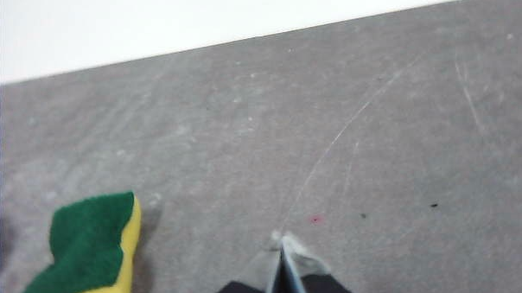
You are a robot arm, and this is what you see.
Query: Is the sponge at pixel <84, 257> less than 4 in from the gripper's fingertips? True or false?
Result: False.
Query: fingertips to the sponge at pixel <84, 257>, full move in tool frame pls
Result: 5.5 in left / 3.3 in down / 4.7 in forward.
